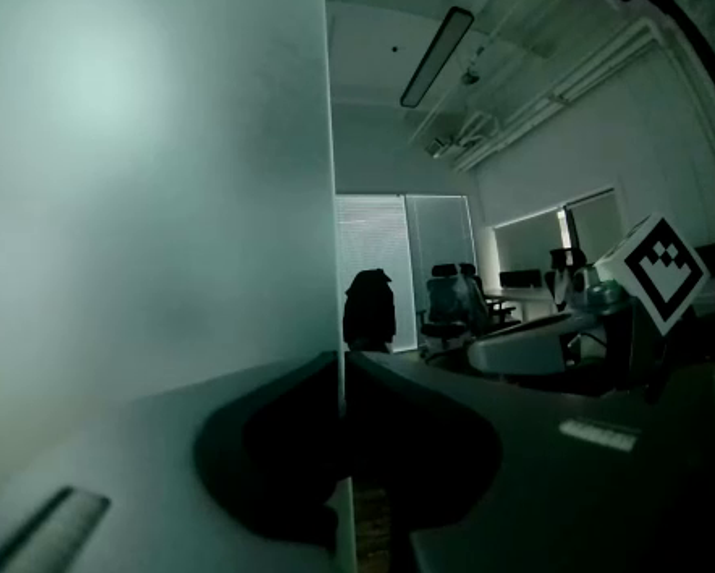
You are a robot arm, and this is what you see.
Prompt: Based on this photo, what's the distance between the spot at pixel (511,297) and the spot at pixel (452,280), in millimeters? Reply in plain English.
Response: From the spot at pixel (511,297) to the spot at pixel (452,280) it is 796 mm.

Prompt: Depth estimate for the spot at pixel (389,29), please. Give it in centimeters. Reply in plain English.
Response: The spot at pixel (389,29) sits 173.2 cm from the camera.

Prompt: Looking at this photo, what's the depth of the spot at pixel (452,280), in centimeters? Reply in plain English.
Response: The spot at pixel (452,280) sits 312.7 cm from the camera.

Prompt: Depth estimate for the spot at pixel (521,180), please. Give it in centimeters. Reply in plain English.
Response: From where the picture was taken, the spot at pixel (521,180) is about 299.8 cm away.

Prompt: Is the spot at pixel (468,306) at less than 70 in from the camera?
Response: Nope.

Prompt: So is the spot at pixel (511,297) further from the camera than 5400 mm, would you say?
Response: Nope.

